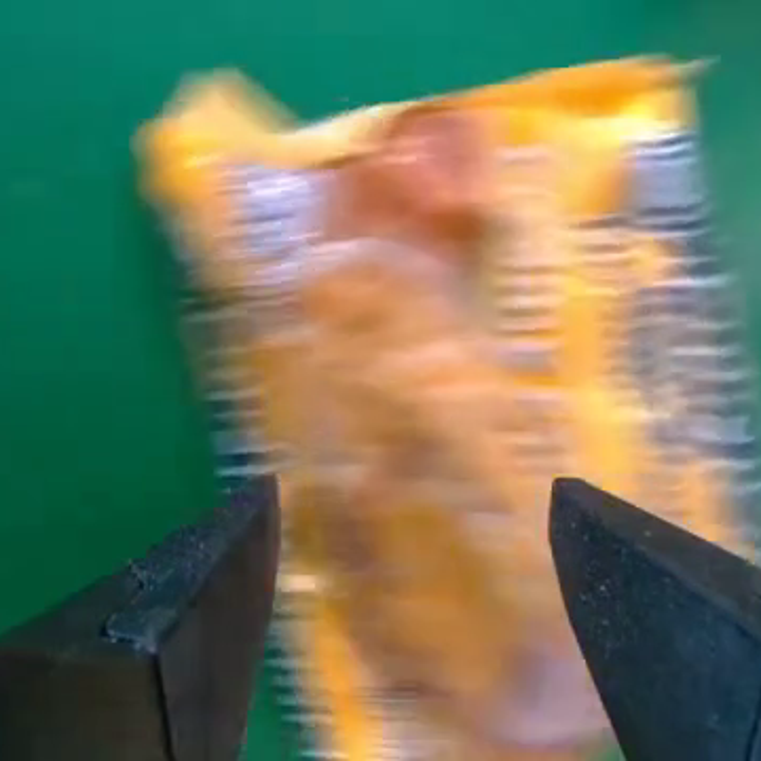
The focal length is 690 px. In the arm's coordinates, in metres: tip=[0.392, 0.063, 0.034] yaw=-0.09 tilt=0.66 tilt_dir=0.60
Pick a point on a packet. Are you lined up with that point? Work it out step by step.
Packet: at (455, 318)
Going straight down, the gripper lands at: (418, 506)
Gap right in the image ≈ 0.002 m
Gap up in the image ≈ 0.029 m
Image right, in the arm's axes = (cos(yaw), sin(yaw)) = (cos(-0.09), sin(-0.09)) = (0.996, -0.090)
Image up, in the arm's axes = (-sin(yaw), cos(yaw)) = (0.090, 0.996)
Move = gap right · image right + gap up · image up = 0.002 · (0.996, -0.090) + 0.029 · (0.090, 0.996) = (0.005, 0.029) m
New position = tip + move = (0.392, 0.063) + (0.005, 0.029) = (0.397, 0.092) m
Distance to move = √(0.005² + 0.029²) = 0.029 m
Lined up (within 0.02 m)? 0.029 ≥ 0.02, so no
